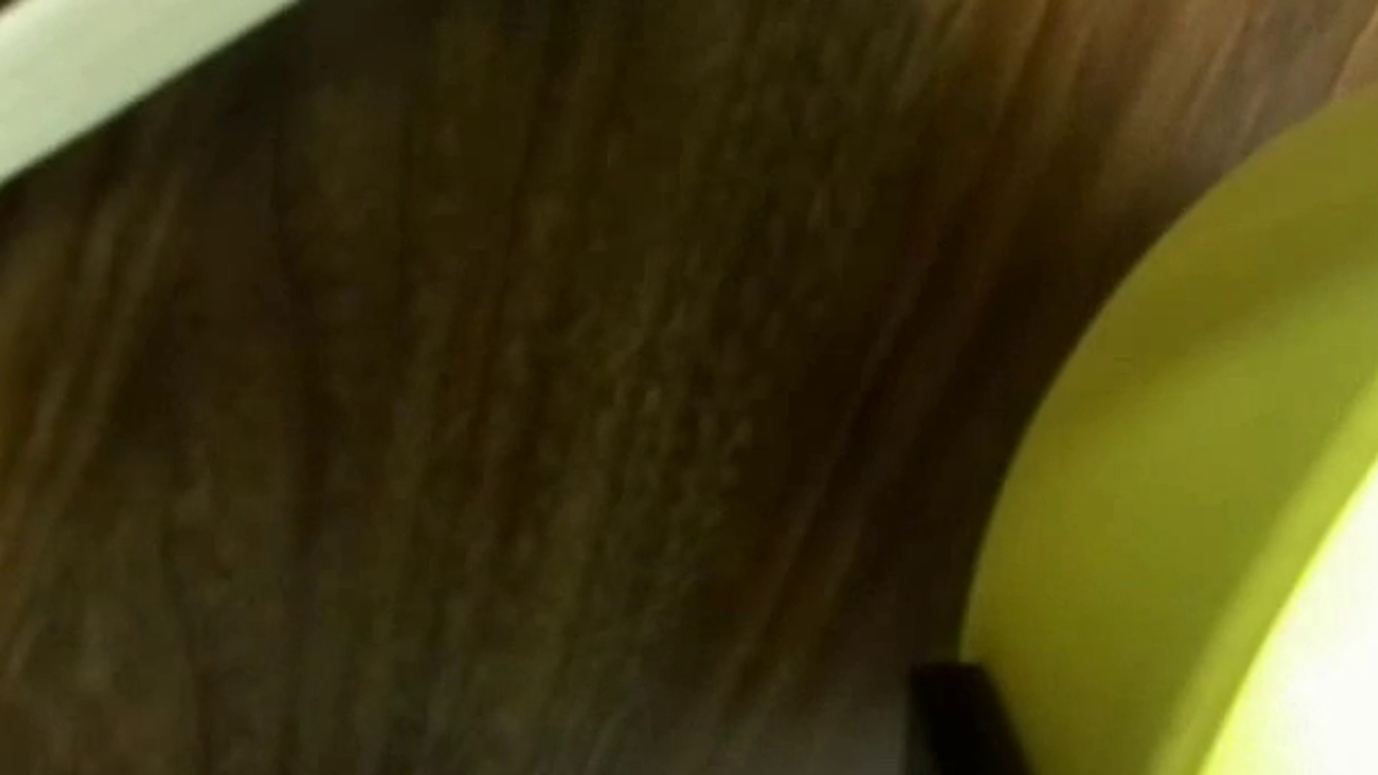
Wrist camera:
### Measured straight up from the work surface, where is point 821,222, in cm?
0.0 cm

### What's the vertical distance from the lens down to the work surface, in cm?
15.5 cm

